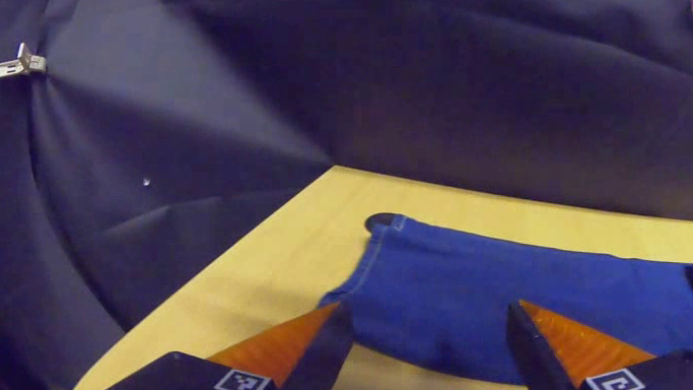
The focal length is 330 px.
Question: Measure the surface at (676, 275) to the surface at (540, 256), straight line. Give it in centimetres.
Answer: That's roughly 20.0 centimetres.

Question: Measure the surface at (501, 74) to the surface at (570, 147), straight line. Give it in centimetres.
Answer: That's roughly 14.3 centimetres.

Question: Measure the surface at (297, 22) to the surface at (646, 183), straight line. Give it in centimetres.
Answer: That's roughly 53.0 centimetres.

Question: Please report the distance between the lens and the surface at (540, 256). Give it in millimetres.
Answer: The surface at (540, 256) sits about 307 millimetres away.

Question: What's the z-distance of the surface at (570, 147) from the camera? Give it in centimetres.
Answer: Depth: 32.7 centimetres.

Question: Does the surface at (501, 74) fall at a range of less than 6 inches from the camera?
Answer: nope

